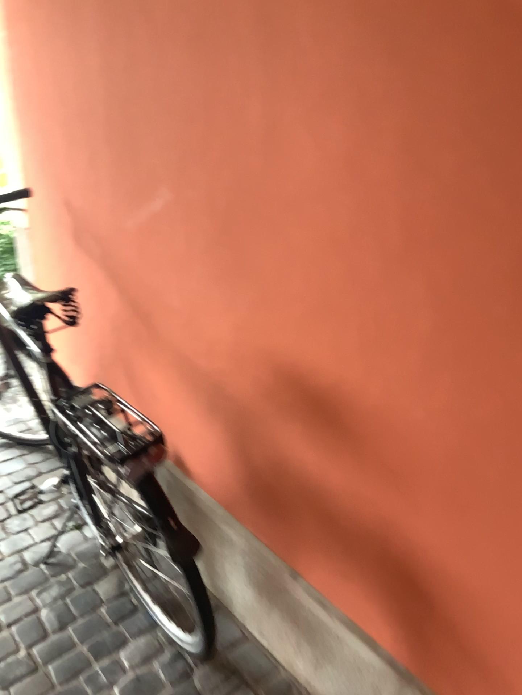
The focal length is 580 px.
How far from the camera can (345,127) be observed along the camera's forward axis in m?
1.02

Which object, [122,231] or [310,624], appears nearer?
[310,624]

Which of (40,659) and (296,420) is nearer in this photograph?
(296,420)

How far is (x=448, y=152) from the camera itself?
88 cm

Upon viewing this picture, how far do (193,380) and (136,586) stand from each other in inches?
26.2

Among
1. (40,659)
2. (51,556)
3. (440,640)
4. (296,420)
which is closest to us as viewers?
(440,640)

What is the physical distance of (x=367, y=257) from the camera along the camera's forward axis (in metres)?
1.06

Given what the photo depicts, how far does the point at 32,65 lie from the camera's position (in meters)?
2.02

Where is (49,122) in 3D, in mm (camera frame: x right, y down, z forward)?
(-735, -760, 2031)

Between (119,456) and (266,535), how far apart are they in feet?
1.45

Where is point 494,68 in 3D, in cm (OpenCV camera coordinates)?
(32, -37, 79)

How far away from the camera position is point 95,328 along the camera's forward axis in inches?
82.8

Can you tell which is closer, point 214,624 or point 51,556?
point 214,624

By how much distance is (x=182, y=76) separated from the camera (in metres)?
1.35

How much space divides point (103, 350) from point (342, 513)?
1.16 m

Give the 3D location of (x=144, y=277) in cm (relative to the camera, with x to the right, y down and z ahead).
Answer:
(-35, -19, 174)

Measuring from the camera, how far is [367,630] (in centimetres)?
128

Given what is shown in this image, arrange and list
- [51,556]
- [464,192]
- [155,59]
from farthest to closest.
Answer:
[51,556] > [155,59] > [464,192]

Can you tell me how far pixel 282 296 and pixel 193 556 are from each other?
3.08ft

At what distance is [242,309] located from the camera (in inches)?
54.8

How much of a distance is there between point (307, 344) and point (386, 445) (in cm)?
26

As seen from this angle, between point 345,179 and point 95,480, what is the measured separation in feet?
3.50

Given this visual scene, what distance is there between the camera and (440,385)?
0.99 m
